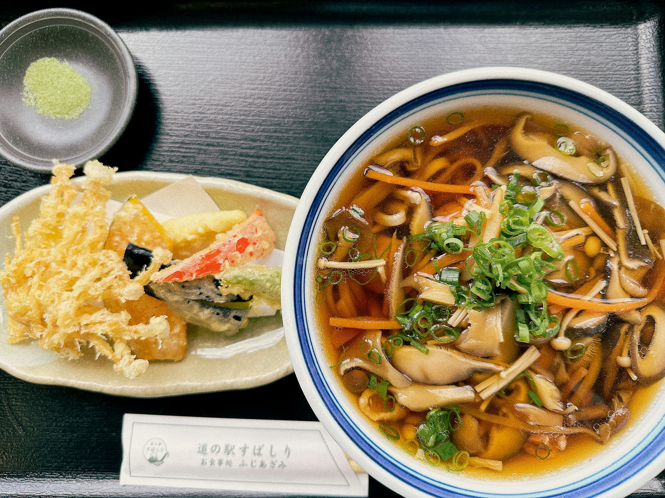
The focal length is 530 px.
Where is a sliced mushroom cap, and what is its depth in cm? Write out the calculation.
Position in the image: (438, 364)
Edges: (390, 360), (505, 368)
Apparent size = √((505 - 390)² + (368 - 360)²) = 115 px
True size ≈ 5.3 cm
Distance = focal length × true size / apparent size = 530 × 5.3 / 115 = 24.4 cm
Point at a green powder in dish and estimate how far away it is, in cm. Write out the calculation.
Position in the image: (56, 89)
Edges: (25, 72), (88, 107)
Apparent size = √((88 - 25)² + (107 - 72)²) = 72 px
True size ≈ 4.4 cm
Distance = focal length × true size / apparent size = 530 × 4.4 / 72 = 32.4 cm
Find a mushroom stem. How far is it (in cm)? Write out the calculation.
Position in the image: (507, 374)
Edges: (479, 394), (538, 350)
Apparent size = √((538 - 479)² + (394 - 350)²) = 74 px
True size ≈ 3.4 cm
Distance = focal length × true size / apparent size = 530 × 3.4 / 74 = 24.4 cm
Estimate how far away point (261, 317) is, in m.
0.300
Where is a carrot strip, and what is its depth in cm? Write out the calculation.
Position in the image: (421, 184)
Edges: (365, 174), (474, 193)
Apparent size = √((474 - 365)² + (193 - 174)²) = 111 px
True size ≈ 5.2 cm
Distance = focal length × true size / apparent size = 530 × 5.2 / 111 = 24.8 cm
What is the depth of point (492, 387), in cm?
24.6
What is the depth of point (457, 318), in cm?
24.3
